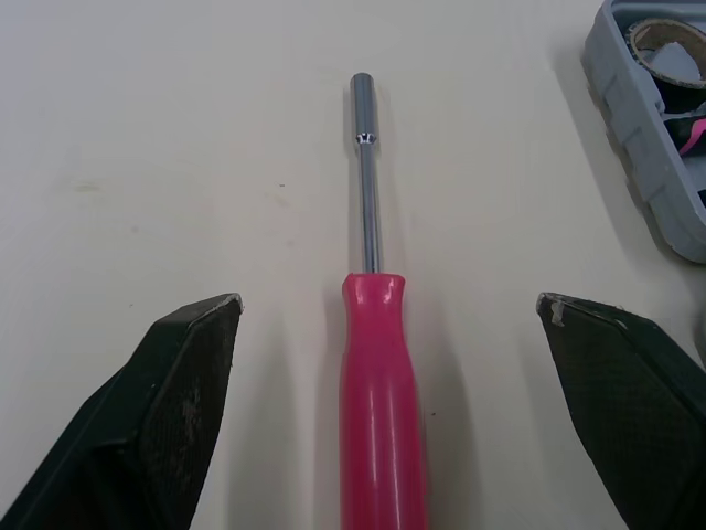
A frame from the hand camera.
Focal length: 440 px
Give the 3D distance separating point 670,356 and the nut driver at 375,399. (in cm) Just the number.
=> 6.3
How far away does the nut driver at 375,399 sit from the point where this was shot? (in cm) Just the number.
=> 10.8
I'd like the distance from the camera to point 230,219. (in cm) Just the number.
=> 14.3
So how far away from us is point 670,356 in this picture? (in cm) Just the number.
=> 6.7
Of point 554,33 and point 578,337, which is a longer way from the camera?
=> point 554,33
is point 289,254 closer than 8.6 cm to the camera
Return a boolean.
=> False
